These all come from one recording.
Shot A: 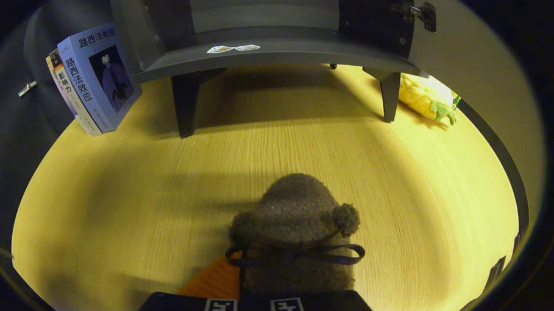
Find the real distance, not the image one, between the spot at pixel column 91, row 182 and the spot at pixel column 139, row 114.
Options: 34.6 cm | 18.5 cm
18.5 cm
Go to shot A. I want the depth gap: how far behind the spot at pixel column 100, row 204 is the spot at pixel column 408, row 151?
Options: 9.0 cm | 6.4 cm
6.4 cm
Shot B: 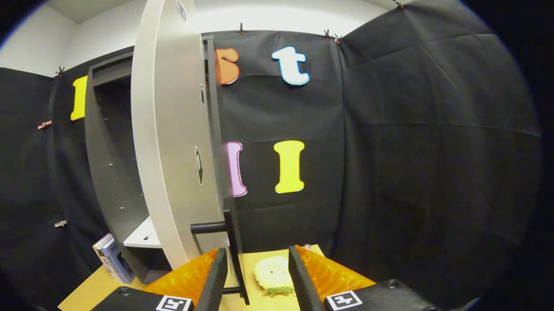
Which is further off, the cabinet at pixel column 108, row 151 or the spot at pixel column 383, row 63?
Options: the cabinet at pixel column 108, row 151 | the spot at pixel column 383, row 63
the spot at pixel column 383, row 63
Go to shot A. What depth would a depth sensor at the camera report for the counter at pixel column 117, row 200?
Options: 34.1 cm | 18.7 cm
18.7 cm
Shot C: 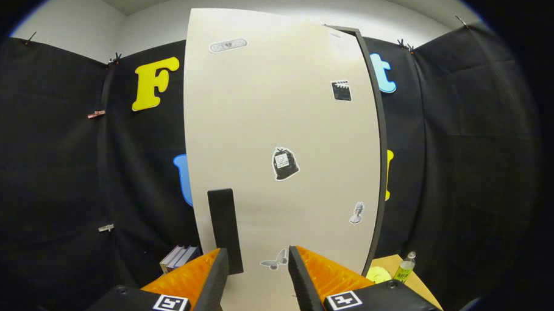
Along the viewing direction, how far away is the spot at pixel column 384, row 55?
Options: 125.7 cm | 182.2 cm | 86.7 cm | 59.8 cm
86.7 cm
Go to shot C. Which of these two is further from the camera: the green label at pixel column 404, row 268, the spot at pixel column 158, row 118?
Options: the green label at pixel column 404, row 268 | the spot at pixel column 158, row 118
the spot at pixel column 158, row 118
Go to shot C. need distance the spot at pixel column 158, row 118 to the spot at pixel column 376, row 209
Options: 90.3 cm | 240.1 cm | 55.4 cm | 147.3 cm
90.3 cm
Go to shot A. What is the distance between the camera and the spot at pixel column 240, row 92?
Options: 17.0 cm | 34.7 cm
34.7 cm
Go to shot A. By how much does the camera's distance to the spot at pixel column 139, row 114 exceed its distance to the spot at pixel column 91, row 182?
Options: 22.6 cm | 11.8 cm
11.8 cm
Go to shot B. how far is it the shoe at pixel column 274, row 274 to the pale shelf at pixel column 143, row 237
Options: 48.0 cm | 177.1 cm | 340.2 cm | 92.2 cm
48.0 cm
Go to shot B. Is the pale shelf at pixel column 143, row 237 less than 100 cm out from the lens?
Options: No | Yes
Yes
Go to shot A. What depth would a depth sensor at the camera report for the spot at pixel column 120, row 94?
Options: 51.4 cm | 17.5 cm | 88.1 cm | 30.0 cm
30.0 cm
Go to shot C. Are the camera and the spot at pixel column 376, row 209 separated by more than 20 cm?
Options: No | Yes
Yes
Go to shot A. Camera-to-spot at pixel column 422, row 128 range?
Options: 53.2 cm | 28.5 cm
28.5 cm
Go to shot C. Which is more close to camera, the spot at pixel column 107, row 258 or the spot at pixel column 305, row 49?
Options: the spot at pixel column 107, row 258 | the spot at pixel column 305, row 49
the spot at pixel column 305, row 49
